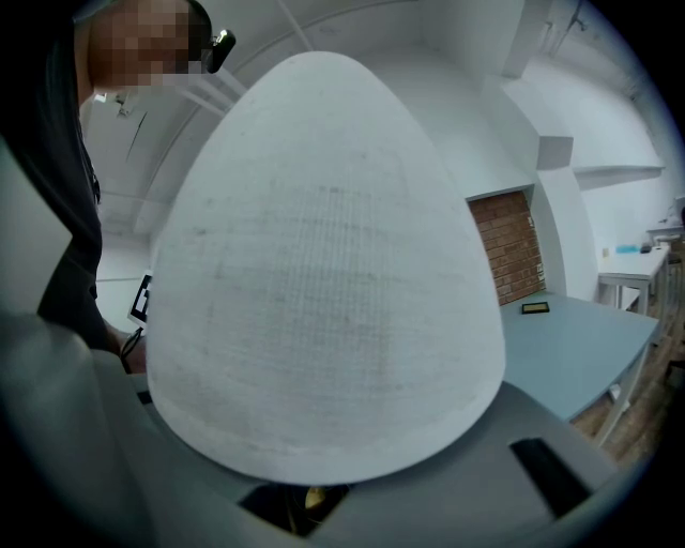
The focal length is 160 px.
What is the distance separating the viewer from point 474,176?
0.686 metres

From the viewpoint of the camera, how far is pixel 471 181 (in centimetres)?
69.5

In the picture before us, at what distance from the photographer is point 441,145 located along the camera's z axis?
733 mm
